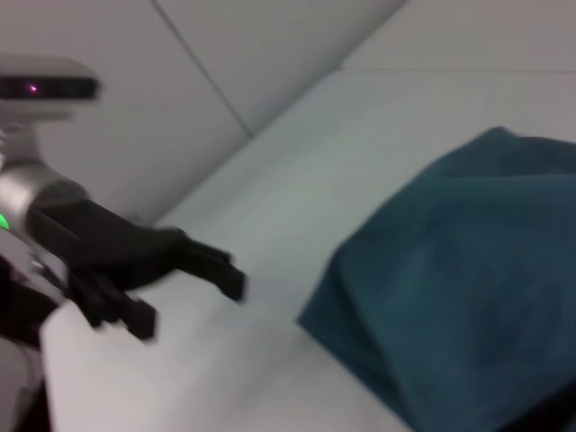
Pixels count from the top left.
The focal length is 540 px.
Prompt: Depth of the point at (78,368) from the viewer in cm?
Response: 60.6 cm

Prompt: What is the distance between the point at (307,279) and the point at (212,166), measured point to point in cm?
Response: 43.1 cm

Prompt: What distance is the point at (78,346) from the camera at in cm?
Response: 64.5 cm

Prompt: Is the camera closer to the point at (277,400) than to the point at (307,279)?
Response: yes

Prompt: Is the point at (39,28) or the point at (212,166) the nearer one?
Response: the point at (39,28)

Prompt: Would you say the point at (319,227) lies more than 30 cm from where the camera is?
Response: yes

